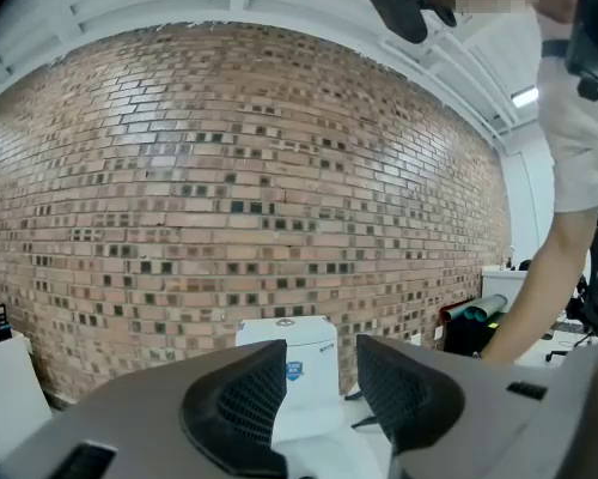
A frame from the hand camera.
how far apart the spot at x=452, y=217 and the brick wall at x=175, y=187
1683 mm.
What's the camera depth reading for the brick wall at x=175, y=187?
660 mm.
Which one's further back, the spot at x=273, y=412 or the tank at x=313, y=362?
The tank at x=313, y=362.
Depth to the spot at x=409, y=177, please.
964 mm.
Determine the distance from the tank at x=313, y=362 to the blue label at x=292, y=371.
78 mm.
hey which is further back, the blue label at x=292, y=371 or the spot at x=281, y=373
The blue label at x=292, y=371.
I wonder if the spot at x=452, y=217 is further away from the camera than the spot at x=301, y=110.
Yep.
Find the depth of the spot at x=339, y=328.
774 mm.
